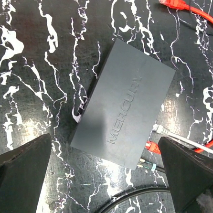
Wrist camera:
Along where the gripper points, the separation between its tips and the switch located at (122, 102) is 9.8 cm.
The fingertips would draw even with the grey-cabled plug located at (161, 129) after a forward move of 8.4 cm.
The fingertips would draw even with the red plug located at (152, 147) after a forward move of 6.2 cm.
For the fingers to line up with the switch located at (122, 102), the hand should shift 2.0 cm to the right.
The horizontal offset in the image from the tool tip to the red plug located at (152, 147) is 6.6 cm to the right.
